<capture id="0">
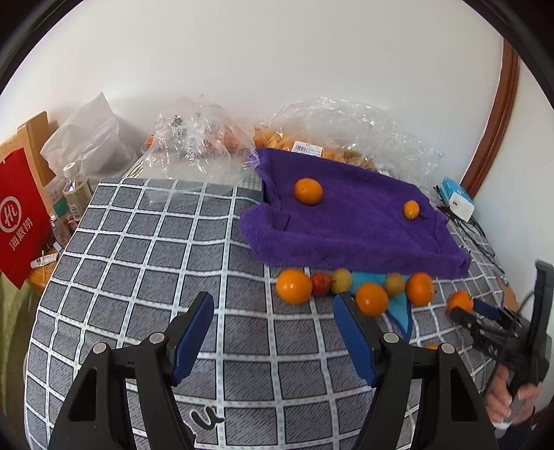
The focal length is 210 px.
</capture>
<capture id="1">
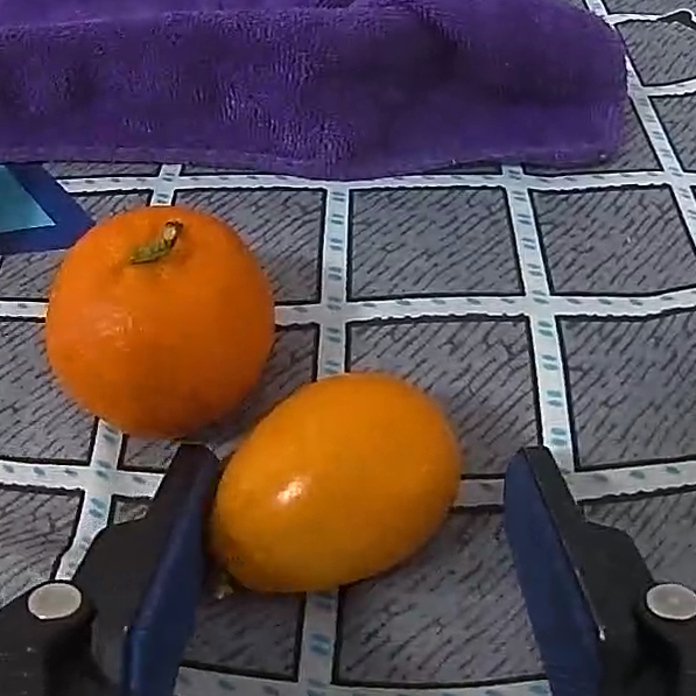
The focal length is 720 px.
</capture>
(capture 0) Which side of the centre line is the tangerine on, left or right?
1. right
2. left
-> 1
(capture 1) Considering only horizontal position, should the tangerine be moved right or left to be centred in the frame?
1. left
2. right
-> 2
